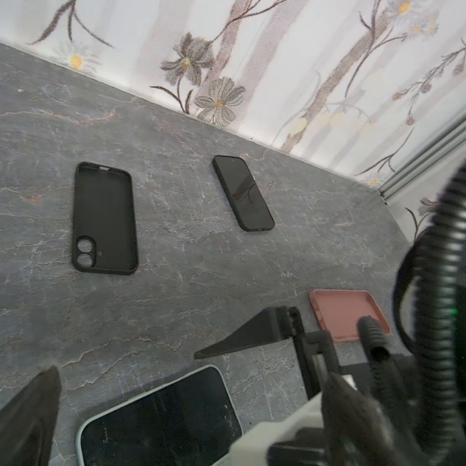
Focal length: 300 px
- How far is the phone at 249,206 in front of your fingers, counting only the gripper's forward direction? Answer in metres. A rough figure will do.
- ~0.40 m.
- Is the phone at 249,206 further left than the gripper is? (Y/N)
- N.
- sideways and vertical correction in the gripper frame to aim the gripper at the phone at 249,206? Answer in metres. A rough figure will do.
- Right by 0.10 m and down by 0.13 m.
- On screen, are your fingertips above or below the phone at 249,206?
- Below.
